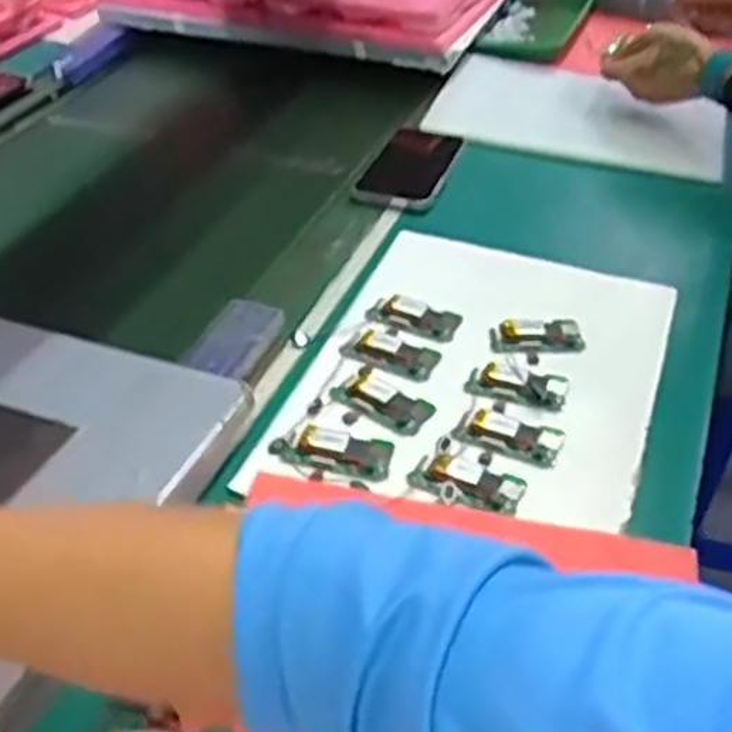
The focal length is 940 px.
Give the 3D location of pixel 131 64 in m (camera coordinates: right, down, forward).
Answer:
(-0.292, -0.374, 1.195)

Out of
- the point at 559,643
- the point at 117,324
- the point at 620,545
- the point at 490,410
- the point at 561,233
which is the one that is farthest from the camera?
the point at 561,233

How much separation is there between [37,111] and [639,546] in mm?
866

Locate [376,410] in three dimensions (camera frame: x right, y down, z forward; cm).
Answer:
(0.8, 3.2, 66.4)

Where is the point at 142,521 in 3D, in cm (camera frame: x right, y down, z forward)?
(-8.9, 6.2, 37.7)

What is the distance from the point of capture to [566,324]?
2.449 feet

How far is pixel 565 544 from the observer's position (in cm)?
57.8

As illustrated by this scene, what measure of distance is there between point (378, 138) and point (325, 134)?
62mm

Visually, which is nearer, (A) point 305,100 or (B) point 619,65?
(B) point 619,65

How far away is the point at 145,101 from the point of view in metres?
1.089

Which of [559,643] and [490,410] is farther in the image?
[490,410]

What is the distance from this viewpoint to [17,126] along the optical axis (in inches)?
41.73

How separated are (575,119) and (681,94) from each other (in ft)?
0.417

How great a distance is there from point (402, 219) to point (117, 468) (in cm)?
42.3

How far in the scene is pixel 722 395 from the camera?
44.95 inches

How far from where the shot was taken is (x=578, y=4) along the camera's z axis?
1.206 metres

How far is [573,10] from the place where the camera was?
119.2 centimetres

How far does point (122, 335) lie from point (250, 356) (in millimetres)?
170

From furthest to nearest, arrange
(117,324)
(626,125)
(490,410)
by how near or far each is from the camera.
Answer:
(626,125) → (117,324) → (490,410)

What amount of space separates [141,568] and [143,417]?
0.233 m

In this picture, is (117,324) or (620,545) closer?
(620,545)

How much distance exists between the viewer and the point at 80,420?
0.601 metres

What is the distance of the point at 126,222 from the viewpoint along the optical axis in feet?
3.135
